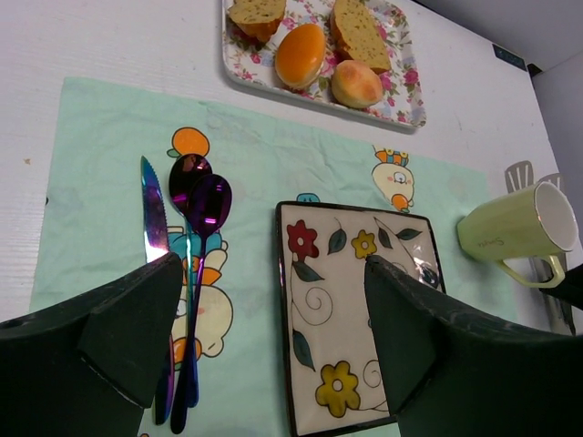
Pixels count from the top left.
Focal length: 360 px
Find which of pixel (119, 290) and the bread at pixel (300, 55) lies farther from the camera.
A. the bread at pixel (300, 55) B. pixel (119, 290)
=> A.
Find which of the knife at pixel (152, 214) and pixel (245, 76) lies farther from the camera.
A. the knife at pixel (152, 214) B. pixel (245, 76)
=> B.
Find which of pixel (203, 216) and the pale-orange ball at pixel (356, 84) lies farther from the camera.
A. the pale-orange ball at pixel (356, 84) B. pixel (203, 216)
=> A.
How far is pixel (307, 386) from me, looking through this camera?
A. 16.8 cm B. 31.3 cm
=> B.
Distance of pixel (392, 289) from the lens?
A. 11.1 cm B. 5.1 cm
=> A.
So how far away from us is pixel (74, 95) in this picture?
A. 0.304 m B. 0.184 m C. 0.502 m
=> A.
